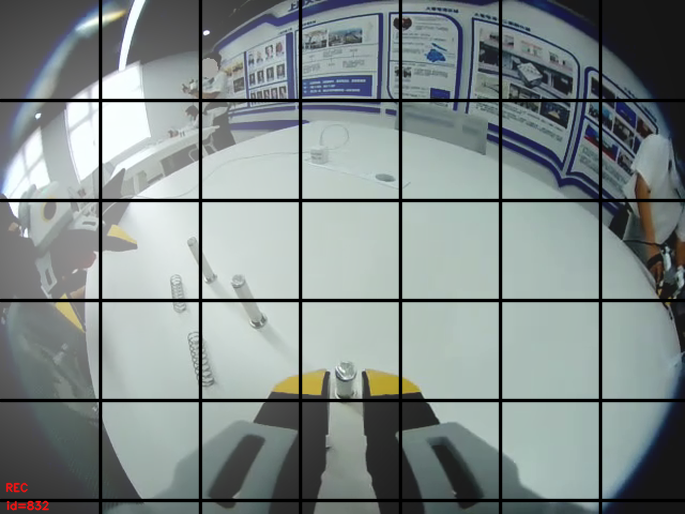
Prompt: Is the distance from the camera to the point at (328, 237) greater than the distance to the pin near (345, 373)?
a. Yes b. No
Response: a. Yes

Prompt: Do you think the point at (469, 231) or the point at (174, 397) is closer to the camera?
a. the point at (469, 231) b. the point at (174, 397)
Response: b. the point at (174, 397)

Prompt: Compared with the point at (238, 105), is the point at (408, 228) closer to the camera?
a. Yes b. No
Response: a. Yes

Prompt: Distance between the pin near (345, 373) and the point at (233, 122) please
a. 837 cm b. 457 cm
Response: b. 457 cm

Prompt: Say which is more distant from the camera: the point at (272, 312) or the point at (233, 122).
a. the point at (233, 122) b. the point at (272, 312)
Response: a. the point at (233, 122)

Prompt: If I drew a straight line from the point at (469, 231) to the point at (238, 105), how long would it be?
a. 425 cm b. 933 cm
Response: a. 425 cm

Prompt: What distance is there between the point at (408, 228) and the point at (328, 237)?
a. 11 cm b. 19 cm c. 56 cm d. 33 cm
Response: a. 11 cm

